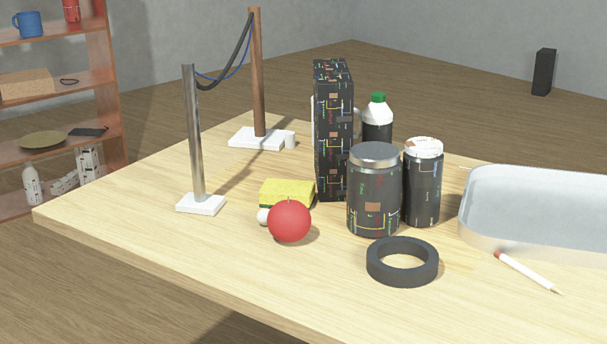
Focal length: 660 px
distance from camera to the box at column 332, row 127?
a) 163.4 cm b) 243.4 cm c) 109.7 cm
Answer: c)
Between the bottle at column 377, row 120 and the jar at column 421, row 181, which is further from where the shot was taken?
a) the jar b) the bottle
Answer: b)
Measure the box at column 332, row 127 to the spot at column 320, row 171, straight line.
a) 8.4 cm b) 5.2 cm
Answer: a)
